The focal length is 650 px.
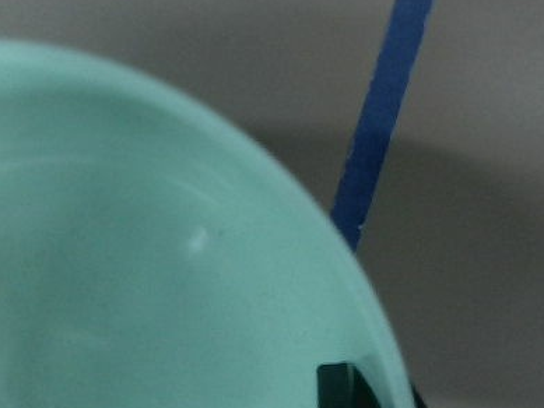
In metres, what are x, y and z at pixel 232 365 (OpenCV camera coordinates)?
(-0.010, 0.042, 0.171)

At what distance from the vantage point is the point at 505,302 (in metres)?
0.175

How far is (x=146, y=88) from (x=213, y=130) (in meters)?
0.021

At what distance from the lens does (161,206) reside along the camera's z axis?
167mm

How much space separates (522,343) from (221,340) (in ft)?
0.268

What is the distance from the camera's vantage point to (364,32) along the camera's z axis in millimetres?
167

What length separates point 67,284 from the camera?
17.3 cm

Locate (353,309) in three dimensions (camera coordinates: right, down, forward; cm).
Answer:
(2.2, 2.8, 17.4)

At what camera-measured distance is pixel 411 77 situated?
168 mm

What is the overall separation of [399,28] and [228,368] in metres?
0.099

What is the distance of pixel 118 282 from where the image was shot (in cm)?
17.2

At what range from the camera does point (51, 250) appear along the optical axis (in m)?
0.171

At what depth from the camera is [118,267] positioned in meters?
0.171

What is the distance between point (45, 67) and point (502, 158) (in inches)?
4.57

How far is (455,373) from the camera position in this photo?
0.179 meters

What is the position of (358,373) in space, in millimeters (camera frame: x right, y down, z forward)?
(20, 39, 150)

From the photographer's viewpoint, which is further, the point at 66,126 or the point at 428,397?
the point at 428,397

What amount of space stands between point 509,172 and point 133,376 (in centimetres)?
11.3

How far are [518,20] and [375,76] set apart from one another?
39 mm
